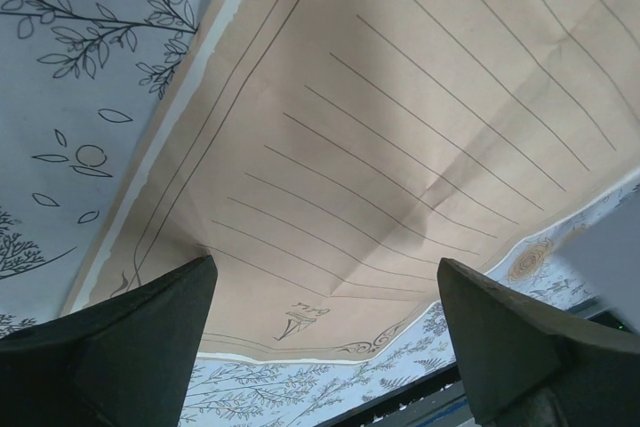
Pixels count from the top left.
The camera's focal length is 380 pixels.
How far forward must the end effector still travel before its fingertips draw level with the tan lined paper sheet at (399,129)? (Unit: meters) A rough figure will do. Number only.
Answer:
0.04
aligned with the tan lined paper sheet at (399,129) within 0.02 m?
Answer:
no
